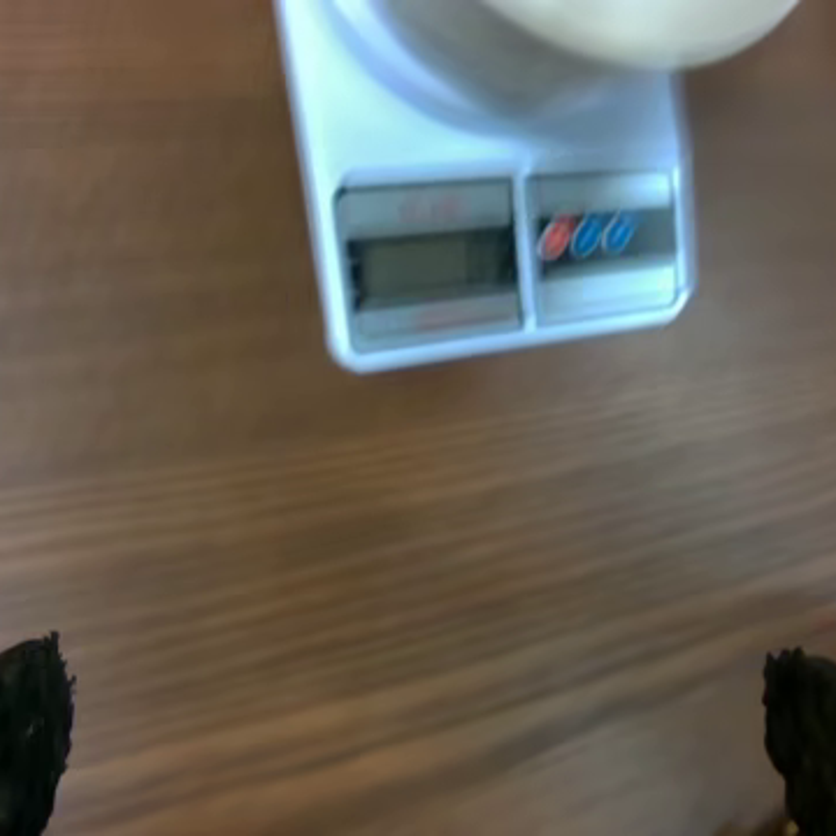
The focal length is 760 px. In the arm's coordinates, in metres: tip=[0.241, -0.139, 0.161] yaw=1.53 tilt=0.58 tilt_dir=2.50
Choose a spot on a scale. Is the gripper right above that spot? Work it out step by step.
Scale: at (505, 212)
Going straight down, the gripper lands at: (255, 522)
Offset right in the picture ≈ 0.084 m
Offset up in the picture ≈ 0.111 m
Picture right, in the arm's axes = (cos(yaw), sin(yaw)) = (cos(1.53), sin(1.53)) = (0.041, 0.999)
Picture up, in the arm's axes = (-sin(yaw), cos(yaw)) = (-0.999, 0.041)
Move = offset right × picture right + offset up × picture up = 0.084 × (0.041, 0.999) + 0.111 × (-0.999, 0.041) = (-0.107, 0.088) m
Goal = tip + move = (0.241, -0.139) + (-0.107, 0.088) = (0.134, -0.051) m
Distance to move = √((-0.107)² + 0.088²) = 0.139 m
Lined up (within 0.02 m)? 0.139 ≥ 0.02, so no
